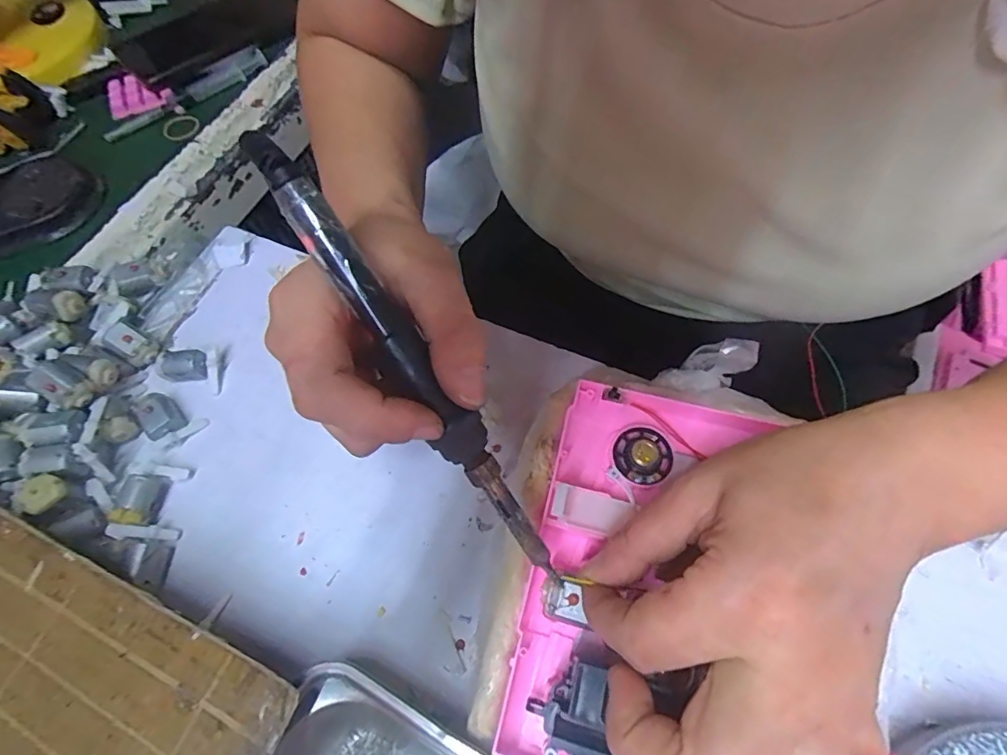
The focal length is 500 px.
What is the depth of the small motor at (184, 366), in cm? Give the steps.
Edges: (155, 367), (207, 364)
Real span across the line of sight ≈ 3.3 cm
Span in pixels = √((207 − 155)² + (367 − 364)²) = 52 px
Distance = focal length × real span ÷ span in pixels = 500 × 3.3 ÷ 52 = 31.7 cm
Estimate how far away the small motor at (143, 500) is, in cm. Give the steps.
Edges: (108, 520), (171, 481)
Real span across the line of sight ≈ 4.0 cm
Span in pixels = √((171 − 108)² + (520 − 481)²) = 74 px
Distance = focal length × real span ÷ span in pixels = 500 × 4.0 ÷ 74 = 27.0 cm
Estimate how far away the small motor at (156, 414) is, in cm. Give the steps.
Edges: (149, 393), (169, 434)
Real span across the line of sight ≈ 2.7 cm
Span in pixels = √((169 − 149)² + (434 − 393)²) = 46 px
Distance = focal length × real span ÷ span in pixels = 500 × 2.7 ÷ 46 = 29.3 cm
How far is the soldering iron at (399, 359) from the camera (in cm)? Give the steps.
Edges: (250, 130), (560, 585)
Real span across the line of sight ≈ 20.5 cm
Span in pixels = √((560 − 250)² + (585 − 130)²) = 551 px
Distance = focal length × real span ÷ span in pixels = 500 × 20.5 ÷ 551 = 18.6 cm
